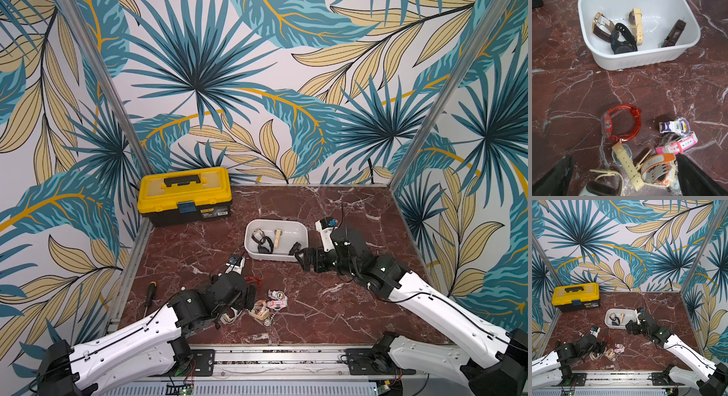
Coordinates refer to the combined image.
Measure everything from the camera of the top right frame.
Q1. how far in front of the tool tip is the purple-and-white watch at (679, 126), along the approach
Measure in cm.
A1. 9.3 cm

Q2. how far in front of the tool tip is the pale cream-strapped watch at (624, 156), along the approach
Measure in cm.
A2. 5.6 cm

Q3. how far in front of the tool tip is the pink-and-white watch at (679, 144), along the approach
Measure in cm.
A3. 7.2 cm

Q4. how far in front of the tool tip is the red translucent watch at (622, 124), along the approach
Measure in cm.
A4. 11.4 cm

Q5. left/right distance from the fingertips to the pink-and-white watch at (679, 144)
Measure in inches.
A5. right by 3.7 in

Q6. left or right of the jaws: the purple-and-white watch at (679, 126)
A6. right

